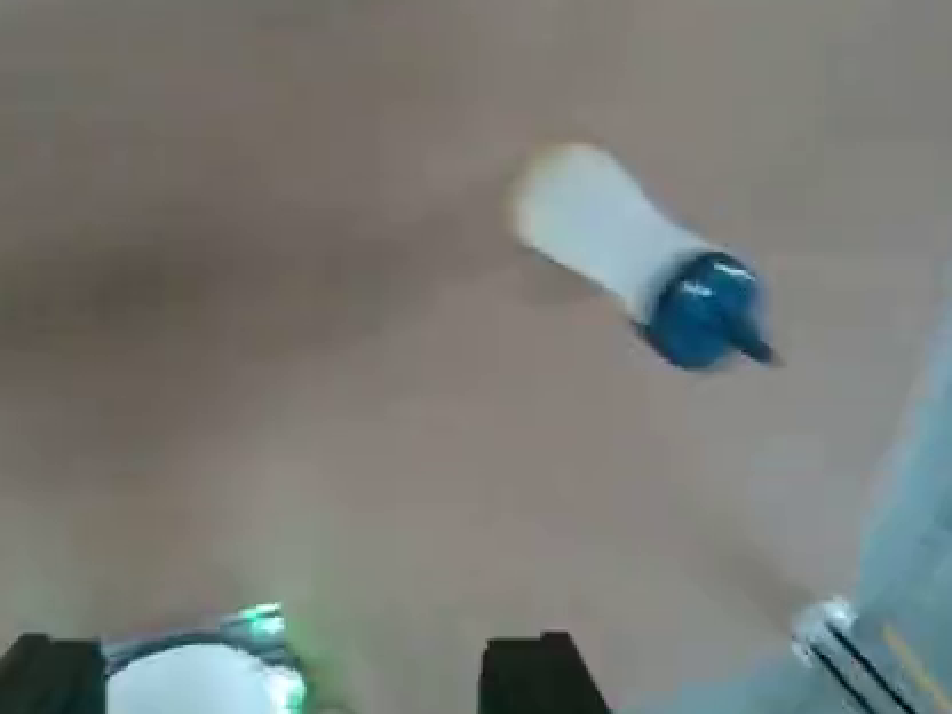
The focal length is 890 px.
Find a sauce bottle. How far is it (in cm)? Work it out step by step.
Pixel: (598, 236)
Opposite edges: (619, 302), (680, 226)
Span in pixels = sqrt((680 - 619)**2 + (302 - 226)**2) = 97 px
Physical span ~ 4.9 cm
Depth = focal length * physical span / span in pixels = 890 * 4.9 / 97 = 45.0 cm
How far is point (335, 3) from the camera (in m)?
0.454
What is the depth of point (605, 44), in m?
0.508
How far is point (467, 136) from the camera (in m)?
0.514
